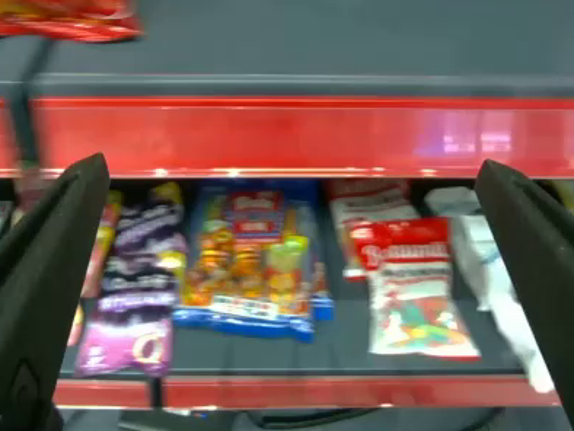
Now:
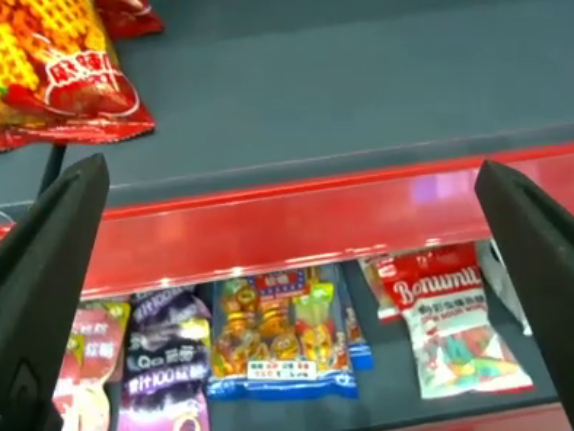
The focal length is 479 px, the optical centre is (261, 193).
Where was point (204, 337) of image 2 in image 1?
[177, 268]
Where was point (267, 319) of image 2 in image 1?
[239, 260]
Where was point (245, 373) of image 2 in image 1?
[209, 305]
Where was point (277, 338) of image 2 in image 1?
[245, 278]
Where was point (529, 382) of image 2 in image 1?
[476, 353]
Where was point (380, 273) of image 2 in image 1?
[354, 234]
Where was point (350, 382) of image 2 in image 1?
[306, 328]
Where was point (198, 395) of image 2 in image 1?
[164, 319]
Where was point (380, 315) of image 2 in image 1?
[346, 273]
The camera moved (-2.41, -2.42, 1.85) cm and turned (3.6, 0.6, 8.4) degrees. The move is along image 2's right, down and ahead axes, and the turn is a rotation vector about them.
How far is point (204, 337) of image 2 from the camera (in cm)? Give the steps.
In image 1: (177, 268)
Lens distortion: small
Corrected for the turn = (177, 268) rotated by (-3.6, -0.6, -8.4) degrees = (185, 311)
Parallax in y = 311 - 337 = -26 px
Pixels from centre = 311 - 193 = 118 px
Depth = (focal length * move down - pixels from centre * move ahead) / parallax = (479 * (-2.42) - 118 * 1.85) / (-26) = (-1159.18 - 218.3) / (-26) = -1377.48 / (-26) = 53.0 cm
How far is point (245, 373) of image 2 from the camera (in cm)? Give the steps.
In image 1: (209, 305)
Lens distortion: small
Corrected for the turn = (209, 305) rotated by (-3.6, -0.6, -8.4) degrees = (222, 344)
Parallax in y = 344 - 373 = -29 px
Pixels from centre = 344 - 193 = 151 px
Depth = (focal length * move down - pixels from centre * move ahead) / parallax = (479 * (-2.42) - 151 * 1.85) / (-29) = (-1159.18 - 279.35) / (-29) = -1438.53 / (-29) = 49.6 cm
